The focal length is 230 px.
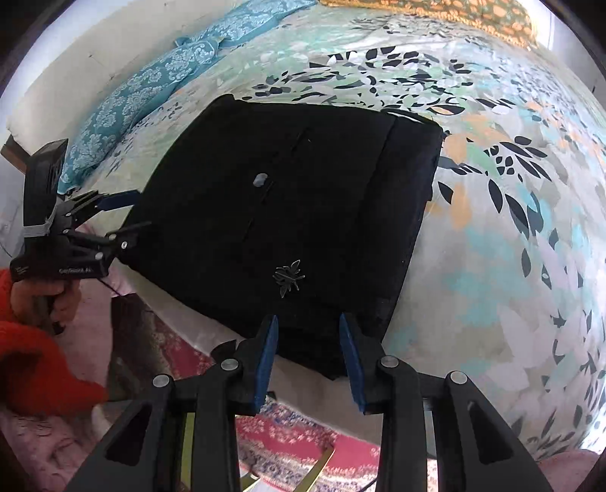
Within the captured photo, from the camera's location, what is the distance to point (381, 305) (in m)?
0.123

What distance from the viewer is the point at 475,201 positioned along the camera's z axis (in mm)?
165

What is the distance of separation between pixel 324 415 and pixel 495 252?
0.185 m

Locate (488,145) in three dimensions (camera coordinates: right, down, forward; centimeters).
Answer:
(21.0, -13.1, 18.4)

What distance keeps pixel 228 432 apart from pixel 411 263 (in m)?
0.159

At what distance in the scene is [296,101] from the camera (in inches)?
11.58

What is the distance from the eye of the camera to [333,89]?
0.958ft

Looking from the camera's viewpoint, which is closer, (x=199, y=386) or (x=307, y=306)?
(x=199, y=386)

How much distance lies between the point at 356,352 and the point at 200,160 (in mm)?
221

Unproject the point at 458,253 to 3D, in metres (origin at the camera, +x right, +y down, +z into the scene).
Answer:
(0.119, -0.005, 0.155)

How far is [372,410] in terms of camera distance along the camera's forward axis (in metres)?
0.062

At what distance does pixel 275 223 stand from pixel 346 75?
340 millimetres

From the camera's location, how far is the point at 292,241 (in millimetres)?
145

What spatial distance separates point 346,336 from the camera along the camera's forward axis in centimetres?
9.5

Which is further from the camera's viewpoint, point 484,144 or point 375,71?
point 375,71

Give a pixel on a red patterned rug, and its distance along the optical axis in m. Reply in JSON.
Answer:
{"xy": [295, 435], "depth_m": 0.532}

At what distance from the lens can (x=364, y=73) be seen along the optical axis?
0.297m

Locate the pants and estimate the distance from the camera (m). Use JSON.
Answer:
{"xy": [287, 211], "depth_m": 0.150}

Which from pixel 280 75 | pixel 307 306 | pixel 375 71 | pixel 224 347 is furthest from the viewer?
pixel 280 75
